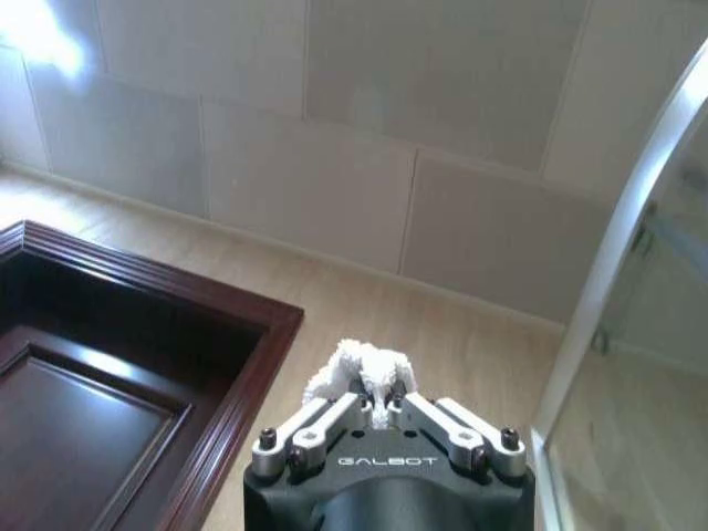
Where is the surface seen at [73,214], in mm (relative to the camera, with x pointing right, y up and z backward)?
(-867, 133, -1095)

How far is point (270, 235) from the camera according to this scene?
108.3 cm

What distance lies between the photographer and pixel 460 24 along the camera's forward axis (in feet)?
2.587

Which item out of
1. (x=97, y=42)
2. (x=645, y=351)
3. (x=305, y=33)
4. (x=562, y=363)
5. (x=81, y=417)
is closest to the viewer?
(x=645, y=351)

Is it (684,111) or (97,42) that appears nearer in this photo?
(684,111)

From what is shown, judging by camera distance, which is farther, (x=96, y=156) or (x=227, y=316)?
(x=96, y=156)

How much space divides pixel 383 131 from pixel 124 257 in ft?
2.344

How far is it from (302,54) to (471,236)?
550 millimetres

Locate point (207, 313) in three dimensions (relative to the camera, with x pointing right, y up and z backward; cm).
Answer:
(-35.4, -7.4, -84.9)

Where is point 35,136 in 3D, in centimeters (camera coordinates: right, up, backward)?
(-104.8, 33.1, -117.1)

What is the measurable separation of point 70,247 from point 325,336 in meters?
0.703

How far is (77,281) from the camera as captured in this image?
2.980 ft

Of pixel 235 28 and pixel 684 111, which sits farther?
pixel 235 28

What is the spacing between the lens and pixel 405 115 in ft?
2.884

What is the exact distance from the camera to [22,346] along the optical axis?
857 mm

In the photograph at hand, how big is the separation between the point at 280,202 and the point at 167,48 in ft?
1.391

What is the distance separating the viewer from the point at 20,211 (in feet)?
3.521

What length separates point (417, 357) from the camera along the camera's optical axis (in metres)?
0.844

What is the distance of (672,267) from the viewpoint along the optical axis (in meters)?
0.443

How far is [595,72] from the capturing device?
75.5 cm

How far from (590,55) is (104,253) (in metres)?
1.203

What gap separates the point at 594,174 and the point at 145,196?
1263 millimetres

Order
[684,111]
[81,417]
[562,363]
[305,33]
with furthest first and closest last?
[305,33], [81,417], [562,363], [684,111]
